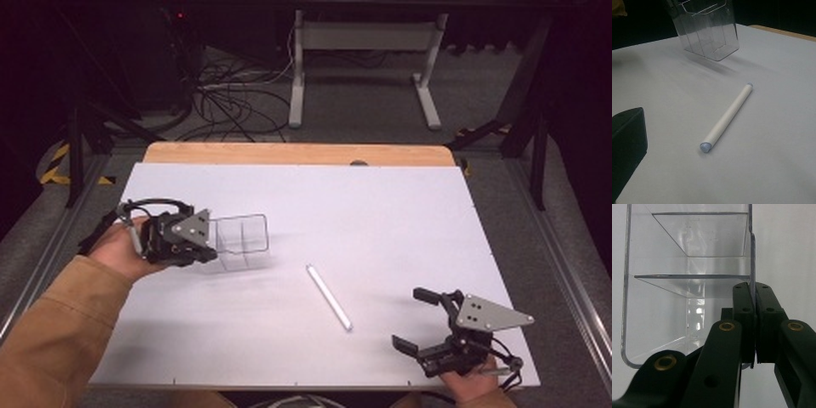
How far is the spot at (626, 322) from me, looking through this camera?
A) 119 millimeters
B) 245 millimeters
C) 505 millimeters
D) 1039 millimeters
A
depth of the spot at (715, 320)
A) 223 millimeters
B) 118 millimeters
A
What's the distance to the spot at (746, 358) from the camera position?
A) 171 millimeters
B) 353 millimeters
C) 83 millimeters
C
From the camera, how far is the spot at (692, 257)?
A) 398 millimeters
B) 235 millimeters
B
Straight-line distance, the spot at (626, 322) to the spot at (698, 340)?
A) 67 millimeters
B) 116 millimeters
B
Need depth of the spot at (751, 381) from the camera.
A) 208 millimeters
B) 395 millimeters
A
